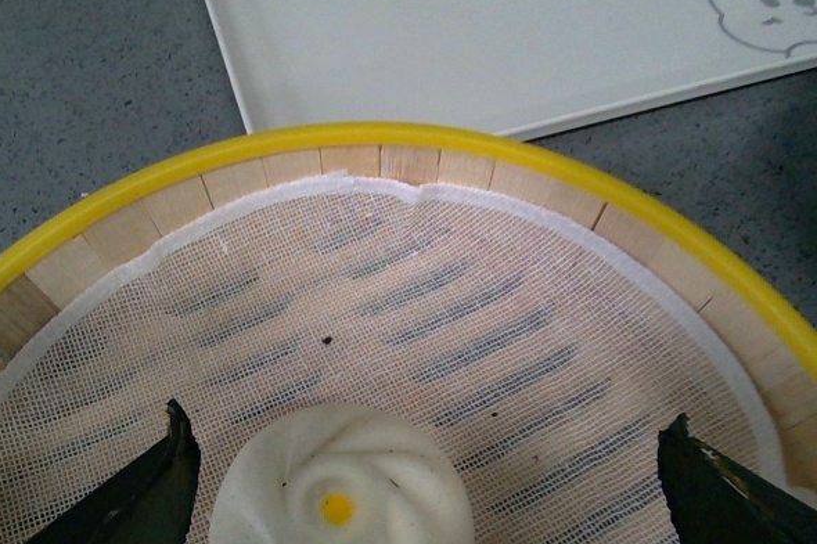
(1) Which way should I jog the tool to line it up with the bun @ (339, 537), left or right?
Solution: Left
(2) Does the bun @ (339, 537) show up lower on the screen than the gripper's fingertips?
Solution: Yes
